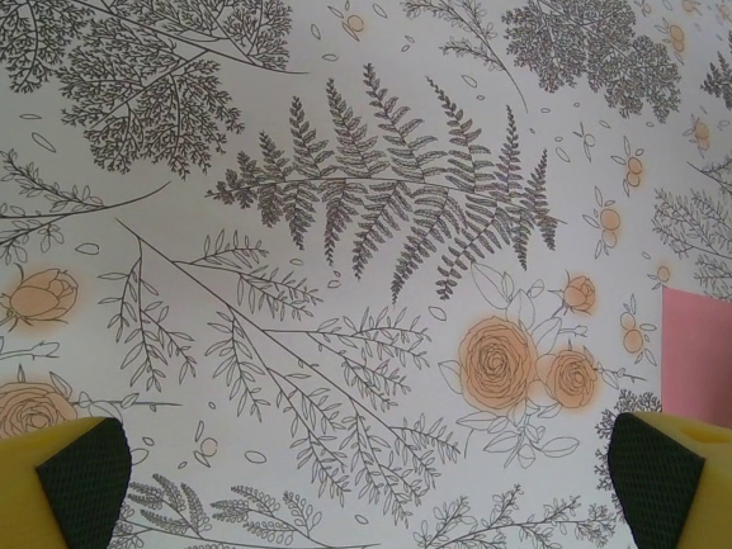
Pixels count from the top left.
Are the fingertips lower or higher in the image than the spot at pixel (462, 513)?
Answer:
Higher.
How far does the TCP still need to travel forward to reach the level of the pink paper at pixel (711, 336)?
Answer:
147 millimetres.
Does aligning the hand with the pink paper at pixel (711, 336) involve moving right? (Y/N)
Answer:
Y.
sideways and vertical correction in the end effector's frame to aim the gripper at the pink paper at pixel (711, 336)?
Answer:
186 millimetres right, 81 millimetres down.
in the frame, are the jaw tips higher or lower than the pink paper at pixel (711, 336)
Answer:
Lower.
